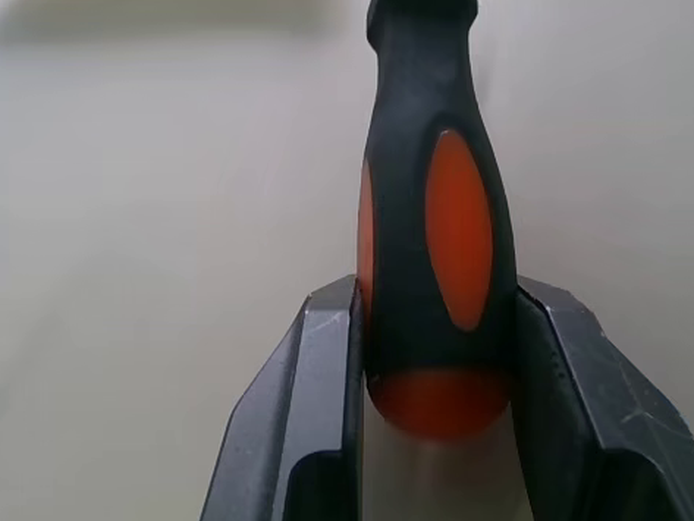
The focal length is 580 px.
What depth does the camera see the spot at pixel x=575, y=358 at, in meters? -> about 0.067 m
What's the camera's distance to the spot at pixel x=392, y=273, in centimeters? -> about 8.2 cm
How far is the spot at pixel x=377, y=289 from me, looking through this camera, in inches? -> about 3.3 in
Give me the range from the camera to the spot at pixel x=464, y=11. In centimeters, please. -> about 9.9 cm
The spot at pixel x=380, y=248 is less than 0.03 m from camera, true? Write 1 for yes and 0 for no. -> 0
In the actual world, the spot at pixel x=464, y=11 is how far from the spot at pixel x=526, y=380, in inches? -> about 2.5 in
